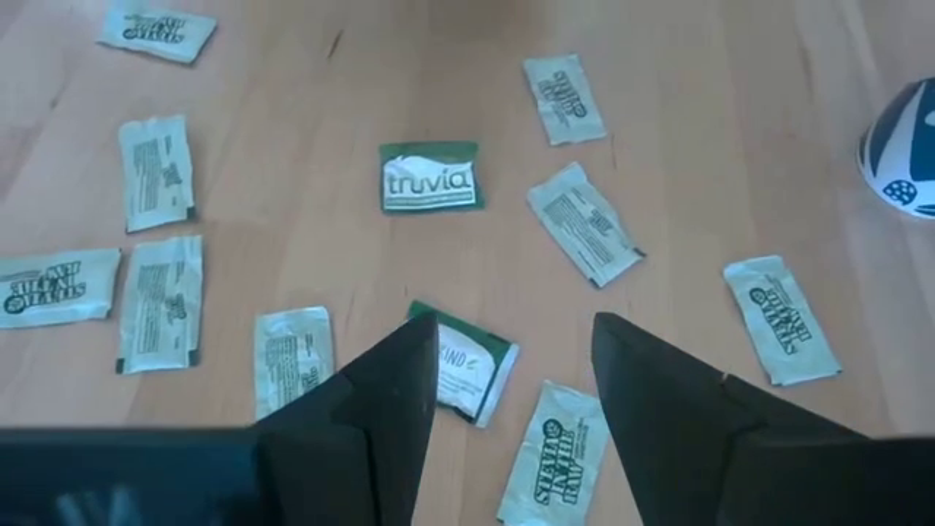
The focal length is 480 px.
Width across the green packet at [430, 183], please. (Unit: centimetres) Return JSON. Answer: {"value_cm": 4.8}
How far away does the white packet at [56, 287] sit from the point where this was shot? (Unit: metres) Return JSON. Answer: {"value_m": 0.214}
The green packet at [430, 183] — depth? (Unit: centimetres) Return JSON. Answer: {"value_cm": 24.2}
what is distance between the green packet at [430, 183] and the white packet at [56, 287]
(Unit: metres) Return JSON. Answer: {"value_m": 0.177}
